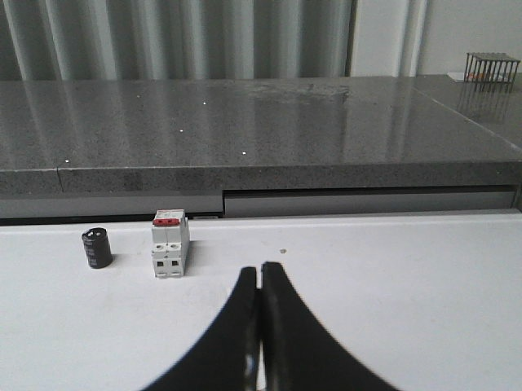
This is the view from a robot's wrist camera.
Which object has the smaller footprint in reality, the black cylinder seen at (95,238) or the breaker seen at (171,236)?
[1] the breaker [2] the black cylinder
2
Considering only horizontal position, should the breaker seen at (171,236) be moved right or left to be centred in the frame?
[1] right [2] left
1
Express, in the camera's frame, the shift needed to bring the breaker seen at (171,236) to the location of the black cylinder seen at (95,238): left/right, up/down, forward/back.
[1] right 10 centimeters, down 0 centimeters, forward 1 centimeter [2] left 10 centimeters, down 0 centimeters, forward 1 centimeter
2
